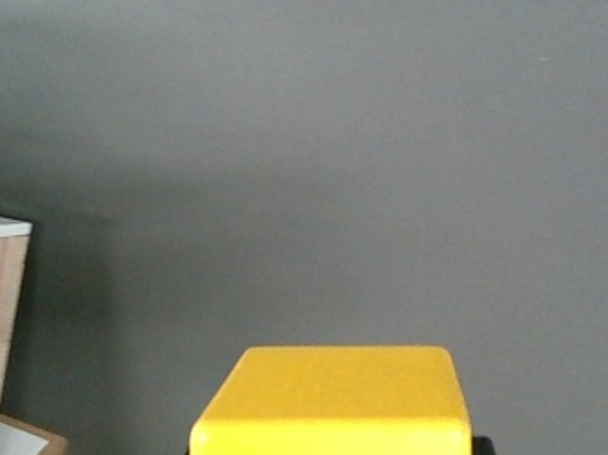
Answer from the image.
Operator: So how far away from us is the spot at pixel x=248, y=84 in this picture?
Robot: about 533 millimeters
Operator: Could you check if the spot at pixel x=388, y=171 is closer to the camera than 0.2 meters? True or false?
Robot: false
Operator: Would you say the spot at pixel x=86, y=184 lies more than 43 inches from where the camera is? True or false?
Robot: false
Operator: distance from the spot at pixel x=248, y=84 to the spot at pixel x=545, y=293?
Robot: about 278 millimeters
